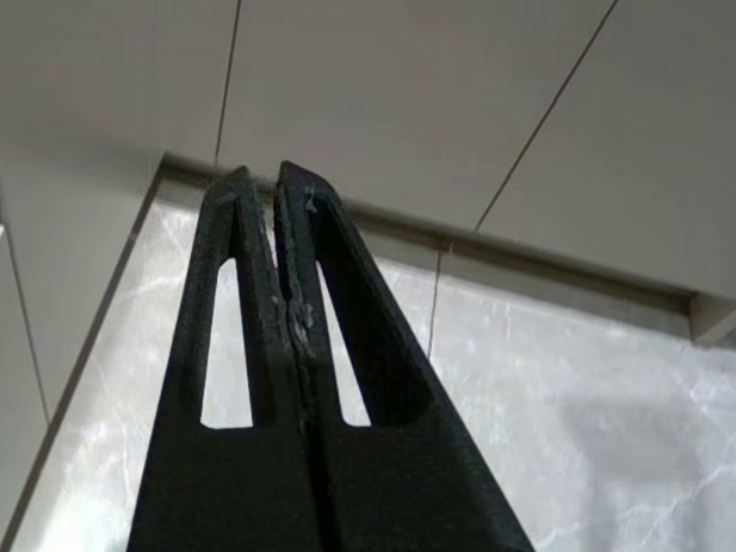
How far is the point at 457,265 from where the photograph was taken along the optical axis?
1099mm

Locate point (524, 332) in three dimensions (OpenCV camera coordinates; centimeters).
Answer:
(19.0, 7.0, 105.8)

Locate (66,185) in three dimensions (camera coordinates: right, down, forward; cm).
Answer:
(-22.6, -6.7, 55.1)

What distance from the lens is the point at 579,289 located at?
1.11m

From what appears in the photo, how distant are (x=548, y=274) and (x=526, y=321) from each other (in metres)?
0.09

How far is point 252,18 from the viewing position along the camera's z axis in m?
0.76

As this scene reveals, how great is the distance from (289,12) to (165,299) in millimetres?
398

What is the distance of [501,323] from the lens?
3.472ft

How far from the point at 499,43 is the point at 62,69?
43.6cm

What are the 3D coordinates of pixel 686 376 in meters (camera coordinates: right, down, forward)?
(0.383, 0.122, 1.069)

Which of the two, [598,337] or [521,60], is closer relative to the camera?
[521,60]

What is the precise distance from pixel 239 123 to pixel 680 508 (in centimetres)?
66.1

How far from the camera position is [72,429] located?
84.1 cm

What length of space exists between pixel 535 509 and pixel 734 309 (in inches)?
14.00

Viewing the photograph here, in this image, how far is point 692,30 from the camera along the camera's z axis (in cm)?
72.4

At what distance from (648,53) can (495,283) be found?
0.41m

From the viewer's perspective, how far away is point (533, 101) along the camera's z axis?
812 mm

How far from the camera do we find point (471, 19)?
0.74m

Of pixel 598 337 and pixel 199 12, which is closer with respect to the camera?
pixel 199 12

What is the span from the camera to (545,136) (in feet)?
2.79
